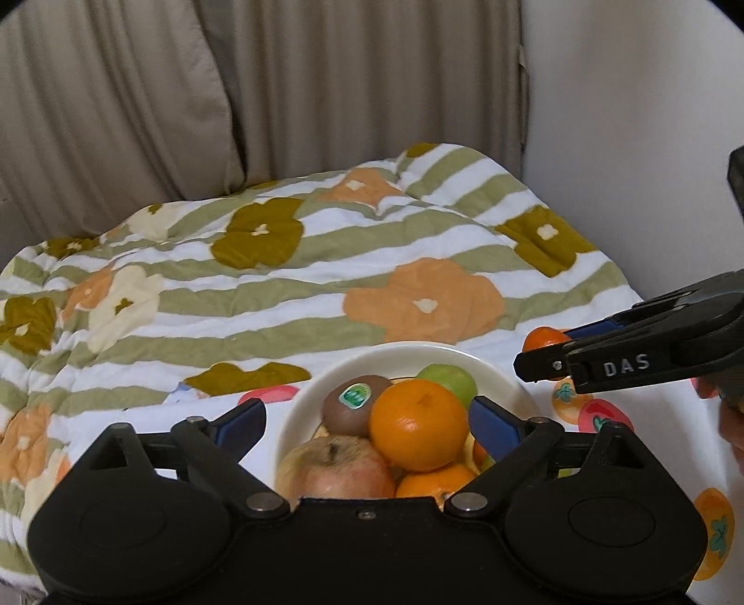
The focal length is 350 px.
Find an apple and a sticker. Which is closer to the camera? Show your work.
Apple: pixel (336, 468), depth: about 17.6 cm
Sticker: pixel (355, 402), depth: about 23.7 cm
Comparison: 17.6 < 23.7
Answer: apple
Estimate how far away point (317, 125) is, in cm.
103.3
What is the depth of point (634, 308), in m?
0.175
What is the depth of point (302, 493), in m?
0.169
